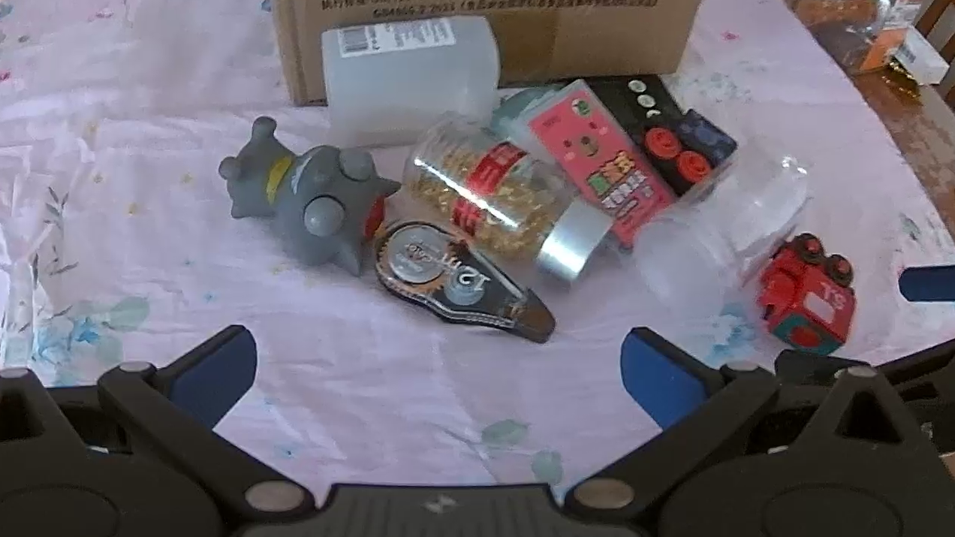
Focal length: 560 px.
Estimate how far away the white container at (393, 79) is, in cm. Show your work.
Actual size ~ 8.3 cm
Opposite edges: (325, 90), (498, 73)
Size in the image = sqrt((498 - 325)**2 + (90 - 73)**2) = 174 px
Distance = focal length * actual size / size in the image = 560 * 8.3 / 174 = 26.7 cm
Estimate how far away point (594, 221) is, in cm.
22.6
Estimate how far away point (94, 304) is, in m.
0.224
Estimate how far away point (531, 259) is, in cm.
23.5
